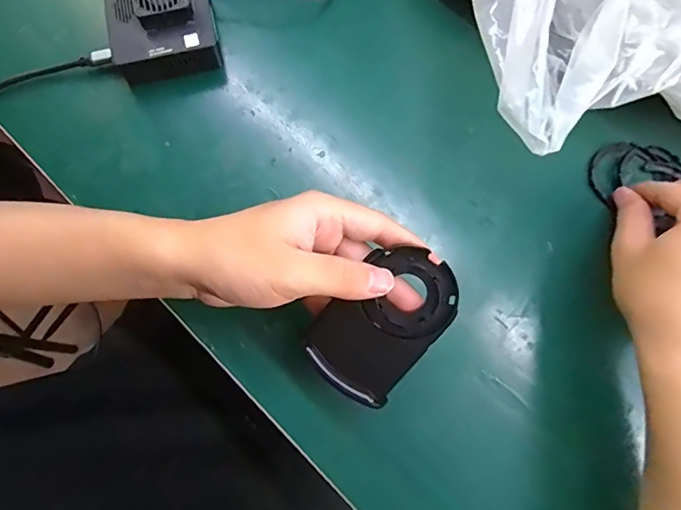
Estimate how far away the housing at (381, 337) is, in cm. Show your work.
Edges: (443, 261), (338, 390)
Real size ≈ 9.3 cm
Size in the image = √((443 − 338)² + (390 − 261)²) = 166 px
Focal length ≈ 450 px
Distance from the camera = focal length × real size ÷ size in the image = 450 × 9.3 ÷ 166 = 25.2 cm
